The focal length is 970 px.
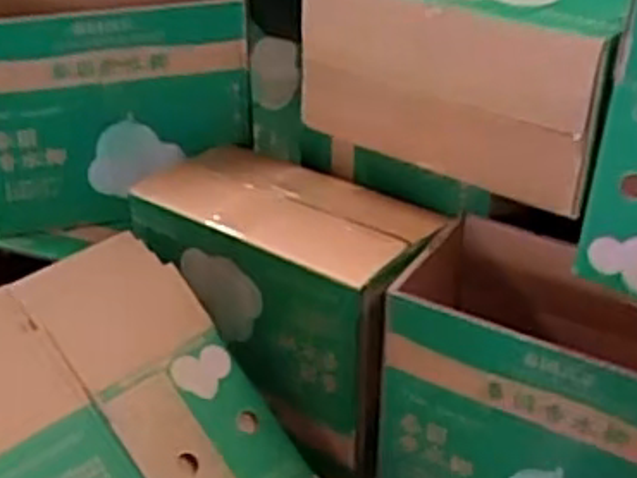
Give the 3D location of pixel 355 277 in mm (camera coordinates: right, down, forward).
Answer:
(29, 30, 753)

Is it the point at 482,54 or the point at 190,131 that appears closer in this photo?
the point at 482,54

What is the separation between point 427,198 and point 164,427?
0.292m

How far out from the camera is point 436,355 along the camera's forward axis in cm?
71.1

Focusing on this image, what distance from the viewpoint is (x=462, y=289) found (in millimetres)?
803

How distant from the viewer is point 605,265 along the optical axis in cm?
69.2

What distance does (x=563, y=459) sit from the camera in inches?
27.34

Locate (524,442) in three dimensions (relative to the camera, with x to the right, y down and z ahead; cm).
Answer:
(15.1, 15.0, 70.8)

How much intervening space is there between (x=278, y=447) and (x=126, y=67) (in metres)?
0.370

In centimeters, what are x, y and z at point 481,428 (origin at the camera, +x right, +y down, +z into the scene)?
(12.1, 14.2, 72.1)

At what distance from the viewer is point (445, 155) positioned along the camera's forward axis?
77.1 cm

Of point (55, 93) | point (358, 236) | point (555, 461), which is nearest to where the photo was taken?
point (555, 461)

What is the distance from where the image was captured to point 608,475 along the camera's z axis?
2.223 feet

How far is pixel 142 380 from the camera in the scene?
74.2 centimetres

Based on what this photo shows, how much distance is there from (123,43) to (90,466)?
0.385 metres

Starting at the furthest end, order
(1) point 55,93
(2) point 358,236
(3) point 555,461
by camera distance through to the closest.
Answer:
(1) point 55,93
(2) point 358,236
(3) point 555,461

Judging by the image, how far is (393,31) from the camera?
76.0 cm

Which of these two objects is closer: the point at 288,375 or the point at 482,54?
the point at 482,54

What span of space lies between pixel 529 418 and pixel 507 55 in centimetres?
25.9

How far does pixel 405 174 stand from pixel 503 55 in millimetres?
153

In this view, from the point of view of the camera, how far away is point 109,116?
0.905m

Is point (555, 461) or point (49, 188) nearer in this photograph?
point (555, 461)

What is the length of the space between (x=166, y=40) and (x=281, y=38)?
255 millimetres
